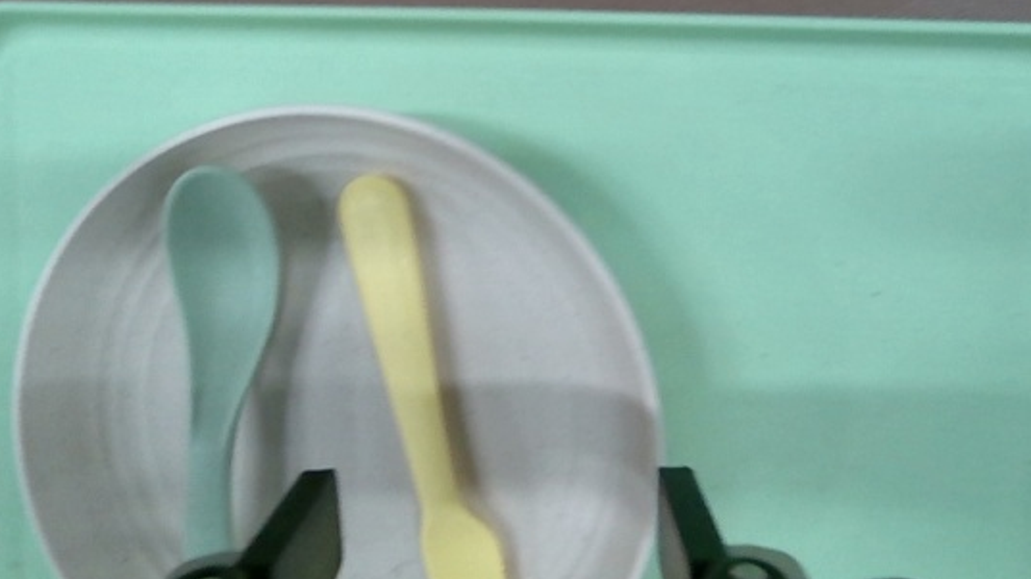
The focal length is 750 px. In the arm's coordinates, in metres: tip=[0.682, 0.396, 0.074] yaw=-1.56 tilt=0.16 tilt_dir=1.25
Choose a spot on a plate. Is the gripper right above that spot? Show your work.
Plate: at (549, 377)
Going straight down, the gripper lands at: (543, 404)
Error right in the image ≈ 0.001 m
Error up in the image ≈ 0.008 m
Image right, in the arm's axes = (cos(yaw), sin(yaw)) = (cos(-1.56), sin(-1.56)) = (0.011, -1.000)
Image up, in the arm's axes = (-sin(yaw), cos(yaw)) = (1.000, 0.011)
Move = error right × image right + error up × image up = 0.001 × (0.011, -1.000) + 0.008 × (1.000, 0.011) = (0.008, -0.001) m
Target = tip + move = (0.682, 0.396) + (0.008, -0.001) = (0.690, 0.395) m
Distance to move = √(0.008² + (-0.001)²) = 0.008 m
Lined up (within 0.02 m)? 0.008 < 0.02, so yes
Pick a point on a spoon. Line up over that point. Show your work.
Spoon: at (224, 252)
Going straight down, the gripper lands at: (543, 404)
Error right in the image ≈ -0.094 m
Error up in the image ≈ 0.049 m
Image right, in the arm's axes = (cos(yaw), sin(yaw)) = (cos(-1.56), sin(-1.56)) = (0.011, -1.000)
Image up, in the arm's axes = (-sin(yaw), cos(yaw)) = (1.000, 0.011)
Move = error right × image right + error up × image up = -0.094 × (0.011, -1.000) + 0.049 × (1.000, 0.011) = (0.048, 0.095) m
Target = tip + move = (0.682, 0.396) + (0.048, 0.095) = (0.730, 0.491) m
Distance to move = √(0.048² + 0.095²) = 0.106 m
Lined up already (within 0.02 m)? 0.106 ≥ 0.02, so no
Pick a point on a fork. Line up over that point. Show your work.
Fork: at (462, 558)
Going straight down, the gripper lands at: (543, 404)
Error right in the image ≈ -0.026 m
Error up in the image ≈ -0.049 m
Image right, in the arm's axes = (cos(yaw), sin(yaw)) = (cos(-1.56), sin(-1.56)) = (0.011, -1.000)
Image up, in the arm's axes = (-sin(yaw), cos(yaw)) = (1.000, 0.011)
Move = error right × image right + error up × image up = -0.026 × (0.011, -1.000) + (-0.049) × (1.000, 0.011) = (-0.049, 0.025) m
Target = tip + move = (0.682, 0.396) + (-0.049, 0.025) = (0.633, 0.421) m
Distance to move = √((-0.049)² + 0.025²) = 0.055 m
Lined up already (within 0.02 m)? 0.055 ≥ 0.02, so no
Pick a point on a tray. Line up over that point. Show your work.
Tray: at (874, 231)
Going straight down, the gripper lands at: (543, 404)
Error right in the image ≈ 0.098 m
Error up in the image ≈ 0.053 m
Image right, in the arm's axes = (cos(yaw), sin(yaw)) = (cos(-1.56), sin(-1.56)) = (0.011, -1.000)
Image up, in the arm's axes = (-sin(yaw), cos(yaw)) = (1.000, 0.011)
Move = error right × image right + error up × image up = 0.098 × (0.011, -1.000) + 0.053 × (1.000, 0.011) = (0.054, -0.097) m
Target = tip + move = (0.682, 0.396) + (0.054, -0.097) = (0.736, 0.299) m
Distance to move = √(0.054² + (-0.097)²) = 0.111 m
Lined up already (within 0.02 m)? 0.111 ≥ 0.02, so no
